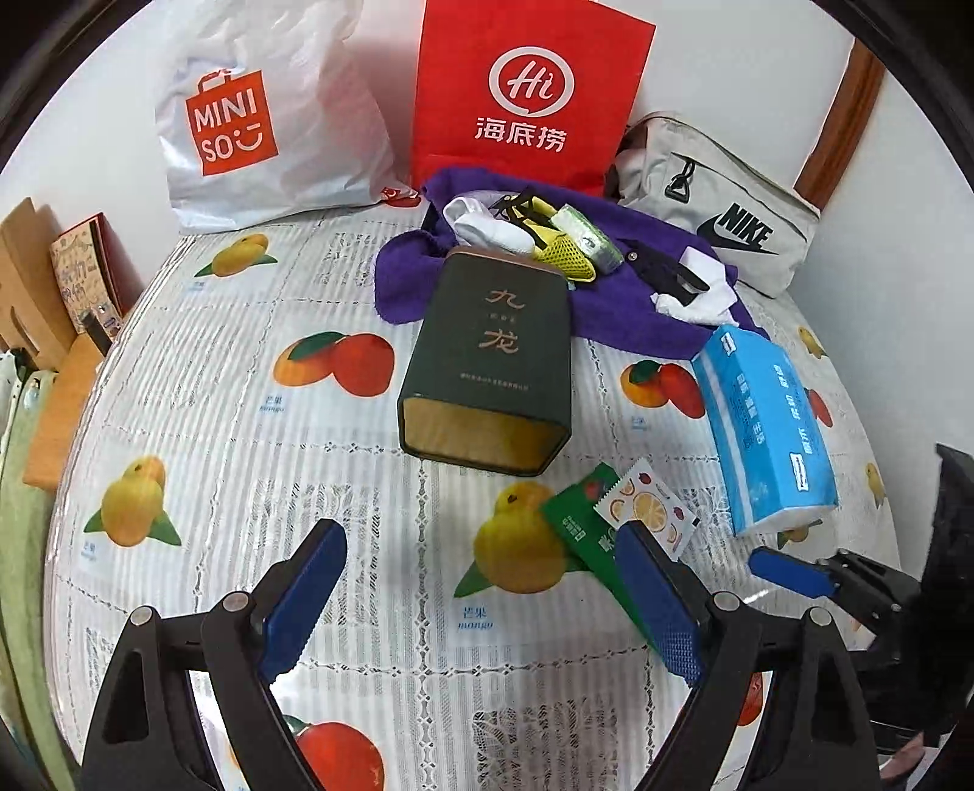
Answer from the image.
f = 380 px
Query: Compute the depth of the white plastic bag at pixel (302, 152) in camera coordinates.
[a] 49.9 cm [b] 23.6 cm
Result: b
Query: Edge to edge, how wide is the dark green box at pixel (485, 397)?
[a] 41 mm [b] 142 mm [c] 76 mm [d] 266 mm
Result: c
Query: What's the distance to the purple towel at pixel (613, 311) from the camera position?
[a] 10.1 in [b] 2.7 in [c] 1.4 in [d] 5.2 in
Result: a
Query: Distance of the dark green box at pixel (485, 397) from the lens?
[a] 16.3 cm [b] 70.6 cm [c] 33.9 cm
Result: a
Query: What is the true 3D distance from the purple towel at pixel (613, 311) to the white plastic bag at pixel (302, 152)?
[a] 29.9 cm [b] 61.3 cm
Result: a
